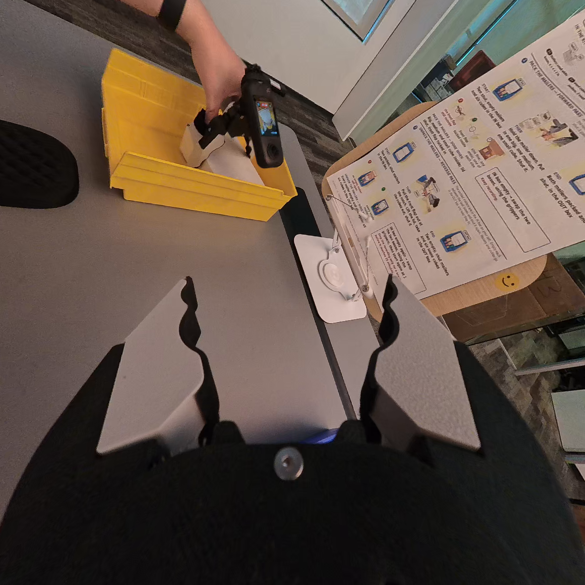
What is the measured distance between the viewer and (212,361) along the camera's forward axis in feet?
1.17

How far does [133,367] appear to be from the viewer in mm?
76

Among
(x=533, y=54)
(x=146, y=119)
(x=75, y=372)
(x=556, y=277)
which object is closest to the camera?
(x=75, y=372)

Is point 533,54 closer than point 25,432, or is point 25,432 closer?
point 25,432

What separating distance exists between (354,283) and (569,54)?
1.556ft

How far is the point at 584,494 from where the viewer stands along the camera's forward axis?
8.500 ft

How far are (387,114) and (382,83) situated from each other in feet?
1.36

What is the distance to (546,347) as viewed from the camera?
440.8 centimetres

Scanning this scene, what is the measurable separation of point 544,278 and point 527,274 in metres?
2.34

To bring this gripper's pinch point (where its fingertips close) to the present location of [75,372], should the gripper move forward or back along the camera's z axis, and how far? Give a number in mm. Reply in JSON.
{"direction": "forward", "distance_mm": 117}

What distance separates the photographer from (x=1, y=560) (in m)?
0.04

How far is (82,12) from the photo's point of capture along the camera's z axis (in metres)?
1.55

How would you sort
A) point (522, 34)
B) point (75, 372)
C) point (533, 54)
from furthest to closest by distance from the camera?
point (522, 34) > point (533, 54) > point (75, 372)

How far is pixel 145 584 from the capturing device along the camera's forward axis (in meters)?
0.04

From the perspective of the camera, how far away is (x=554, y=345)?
470.6 cm

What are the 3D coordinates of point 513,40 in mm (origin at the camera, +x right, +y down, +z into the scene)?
(2823, -3224, 3138)

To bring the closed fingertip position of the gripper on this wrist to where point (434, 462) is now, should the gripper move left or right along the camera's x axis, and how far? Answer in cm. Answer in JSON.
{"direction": "right", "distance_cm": 3.3}

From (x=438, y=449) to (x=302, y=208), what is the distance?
65.1 centimetres

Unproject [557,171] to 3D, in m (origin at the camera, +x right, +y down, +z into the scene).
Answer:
(0.338, -0.155, 0.314)

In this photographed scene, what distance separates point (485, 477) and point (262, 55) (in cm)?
341.4

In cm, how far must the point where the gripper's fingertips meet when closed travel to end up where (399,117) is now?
44.2

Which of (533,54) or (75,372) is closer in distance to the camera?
(75,372)

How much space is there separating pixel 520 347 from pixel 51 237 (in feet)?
16.34

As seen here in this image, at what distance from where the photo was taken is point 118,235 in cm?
35.7

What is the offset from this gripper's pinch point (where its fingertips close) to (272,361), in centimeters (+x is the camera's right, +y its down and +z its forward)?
(-3.2, 12.9, 25.8)

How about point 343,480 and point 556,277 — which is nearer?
point 343,480

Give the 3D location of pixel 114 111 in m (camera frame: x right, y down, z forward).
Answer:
(-0.286, -0.290, 0.393)
